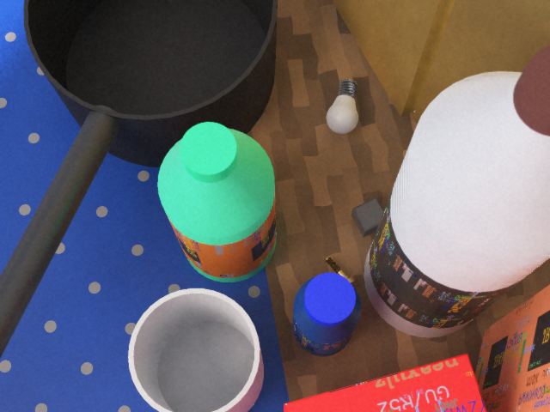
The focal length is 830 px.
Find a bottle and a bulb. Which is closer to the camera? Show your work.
Bottle: pixel (220, 201), depth ≈ 46.0 cm
Bulb: pixel (344, 108), depth ≈ 60.6 cm
Depths: 46.0 < 60.6
Closer to the camera: bottle
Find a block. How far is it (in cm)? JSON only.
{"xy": [368, 216], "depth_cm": 58.5}
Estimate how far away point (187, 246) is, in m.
0.52
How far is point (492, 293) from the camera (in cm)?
43.7
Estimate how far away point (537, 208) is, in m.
0.34
